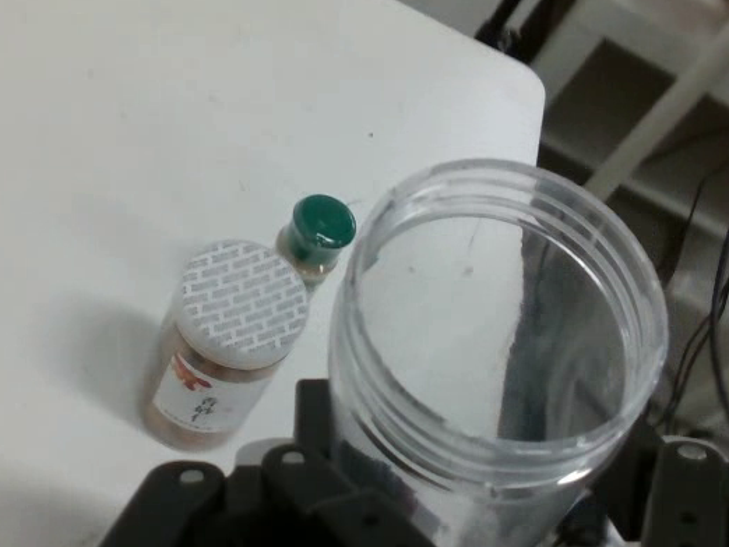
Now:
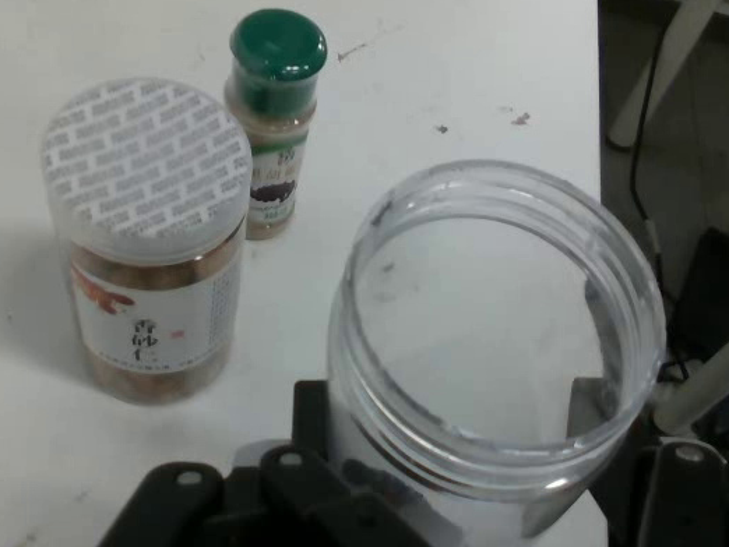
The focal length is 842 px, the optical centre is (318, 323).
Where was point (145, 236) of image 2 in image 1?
[240, 351]
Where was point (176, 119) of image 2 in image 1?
[263, 273]
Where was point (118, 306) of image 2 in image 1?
[198, 386]
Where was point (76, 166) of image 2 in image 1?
[200, 297]
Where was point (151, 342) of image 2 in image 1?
[208, 412]
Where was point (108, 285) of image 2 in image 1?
[197, 372]
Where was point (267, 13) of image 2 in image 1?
[320, 198]
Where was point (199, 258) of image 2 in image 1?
[264, 367]
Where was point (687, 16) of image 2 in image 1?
[598, 184]
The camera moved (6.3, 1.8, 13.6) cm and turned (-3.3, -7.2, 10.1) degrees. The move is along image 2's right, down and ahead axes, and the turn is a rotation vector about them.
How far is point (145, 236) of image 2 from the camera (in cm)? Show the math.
Same point in image 1: (240, 351)
Lens distortion: small
Corrected for the turn = (240, 351) rotated by (3.3, 7.2, -10.1) degrees = (347, 307)
Disparity in x = 347 - 145 = 202 px
Pixels from centre = 347 - 318 = 29 px
Depth = (focal length · move right - pixels from centre · move ahead) / disparity = (842 · 6.3 - 29 · 13.6) / 202 = (5304.6 - 394.4) / 202 = 4910.2 / 202 = 24.3 cm
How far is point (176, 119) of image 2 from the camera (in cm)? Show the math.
Same point in image 1: (263, 273)
Lens distortion: small
Corrected for the turn = (263, 273) rotated by (3.3, 7.2, -10.1) degrees = (356, 226)
Disparity in x = 356 - 176 = 180 px
Pixels from centre = 356 - 318 = 38 px
Depth = (focal length · move right - pixels from centre · move ahead) / disparity = (842 · 6.3 - 38 · 13.6) / 180 = (5304.6 - 516.8) / 180 = 4787.8 / 180 = 26.6 cm
